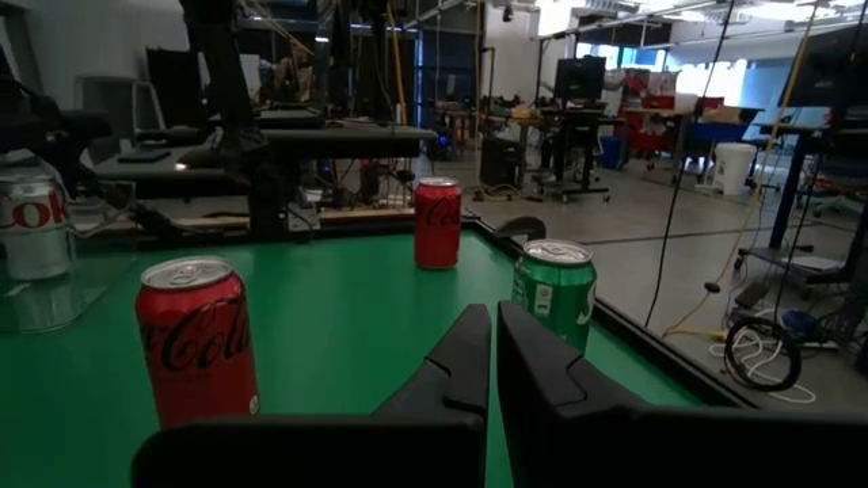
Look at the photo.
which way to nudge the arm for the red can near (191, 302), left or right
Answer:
Left.
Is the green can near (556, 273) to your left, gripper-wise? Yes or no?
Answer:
No.
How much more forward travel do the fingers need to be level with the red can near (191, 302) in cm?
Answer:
13.5 cm.
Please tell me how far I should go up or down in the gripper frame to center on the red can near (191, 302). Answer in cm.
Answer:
Down by 6.5 cm.
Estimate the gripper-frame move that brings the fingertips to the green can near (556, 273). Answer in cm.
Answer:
Right by 7.8 cm, down by 7.9 cm, forward by 20.9 cm.
